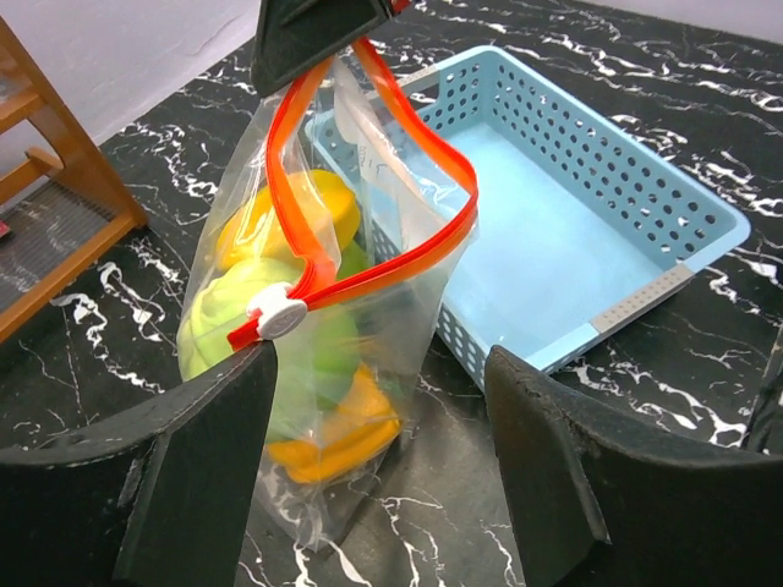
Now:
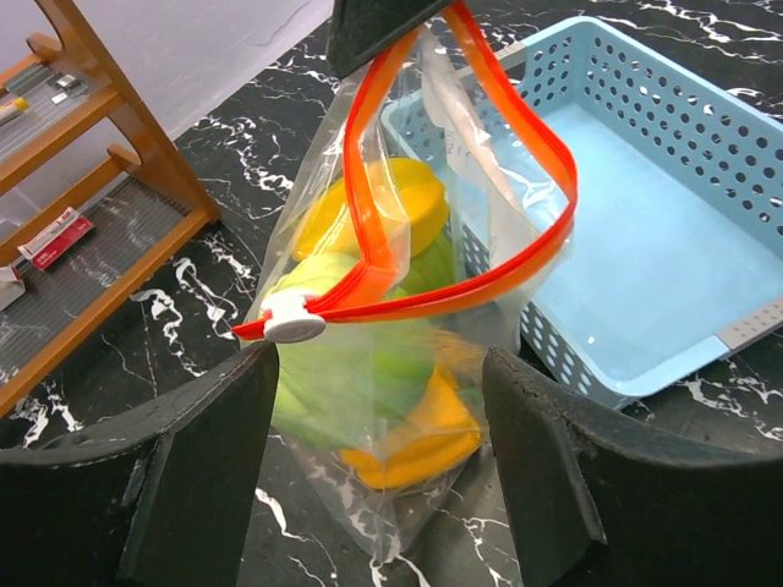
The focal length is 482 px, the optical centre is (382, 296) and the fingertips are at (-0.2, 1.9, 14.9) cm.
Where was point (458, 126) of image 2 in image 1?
[372, 141]
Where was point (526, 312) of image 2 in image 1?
[435, 307]
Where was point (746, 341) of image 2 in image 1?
[613, 327]
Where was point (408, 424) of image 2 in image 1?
[339, 415]
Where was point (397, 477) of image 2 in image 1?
[330, 466]
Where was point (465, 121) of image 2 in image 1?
[377, 137]
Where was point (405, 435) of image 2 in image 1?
[338, 426]
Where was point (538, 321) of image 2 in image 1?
[446, 315]
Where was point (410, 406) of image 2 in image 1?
[341, 398]
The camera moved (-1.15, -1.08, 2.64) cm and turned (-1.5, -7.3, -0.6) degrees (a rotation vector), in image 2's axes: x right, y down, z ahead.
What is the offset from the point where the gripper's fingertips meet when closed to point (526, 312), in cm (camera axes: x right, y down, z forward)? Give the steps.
In image 1: (435, 307)
Lens distortion: small
With the camera's turn undone = (435, 307) rotated by (1.5, 7.3, 0.6) degrees = (498, 295)
Shift in x = 498 - 526 = -28 px
Pixels from centre = 498 - 382 = 116 px
Depth = (focal length * move right - pixels from centre * move ahead) / shift = (482 * (-1.15) - 116 * 2.64) / (-28) = (-554.3 - 306.24) / (-28) = -860.54 / (-28) = 30.7 cm
Right of the camera = (x - centre x) * depth / focal length = (526 - 382) * 30.7 / 482 = 9.2 cm
Down from the camera = (y - centre y) * depth / focal length = (312 - 296) * 30.7 / 482 = 1.0 cm
Offset = (right, down, depth) - fingertips = (9.2, 1.0, 30.7) - (-0.2, 1.9, 14.9) = (9.4, -0.9, 15.8) cm
Would the fingertips close on that exact spot? no
